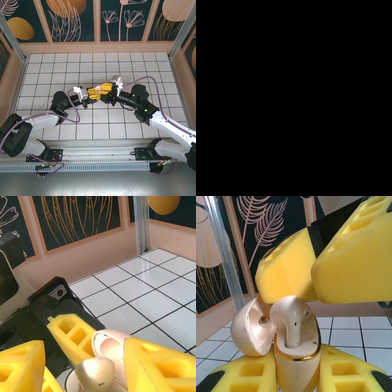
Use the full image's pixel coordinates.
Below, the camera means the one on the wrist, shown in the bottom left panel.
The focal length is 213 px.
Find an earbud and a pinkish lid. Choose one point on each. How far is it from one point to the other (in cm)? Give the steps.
Earbud: at (95, 375), depth: about 9.2 cm
Pinkish lid: at (114, 344), depth: about 10.4 cm
Offset across the image: about 1.4 cm
Depth offset = 10.4 - 9.2 = 1.2 cm
Straight-line distance = sqrt(offset across the image^2 + depth offset^2) = sqrt(1.4^2 + 1.2^2) = 1.8 cm
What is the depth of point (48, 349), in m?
0.166
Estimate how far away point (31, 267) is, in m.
0.736
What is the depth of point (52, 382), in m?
0.116
